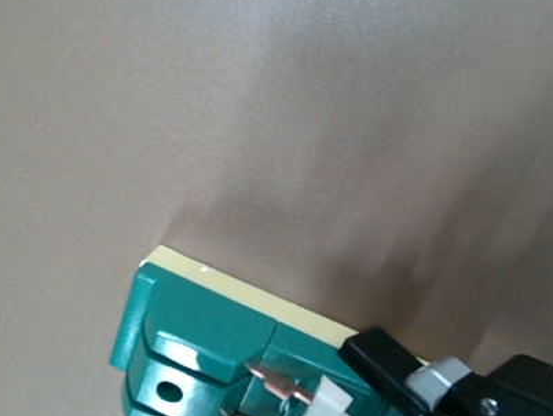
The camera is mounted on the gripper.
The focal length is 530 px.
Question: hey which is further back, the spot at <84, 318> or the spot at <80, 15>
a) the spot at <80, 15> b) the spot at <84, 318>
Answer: b) the spot at <84, 318>

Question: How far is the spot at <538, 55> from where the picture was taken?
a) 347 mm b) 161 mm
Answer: b) 161 mm

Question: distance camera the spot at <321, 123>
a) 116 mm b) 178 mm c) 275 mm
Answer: b) 178 mm

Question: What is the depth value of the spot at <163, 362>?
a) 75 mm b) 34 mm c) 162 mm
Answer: c) 162 mm

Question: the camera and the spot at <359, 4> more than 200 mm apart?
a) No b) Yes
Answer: a) No

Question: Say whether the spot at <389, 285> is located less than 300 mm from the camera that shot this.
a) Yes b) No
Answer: a) Yes

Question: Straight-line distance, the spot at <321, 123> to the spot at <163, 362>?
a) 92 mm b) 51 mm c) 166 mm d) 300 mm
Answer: a) 92 mm

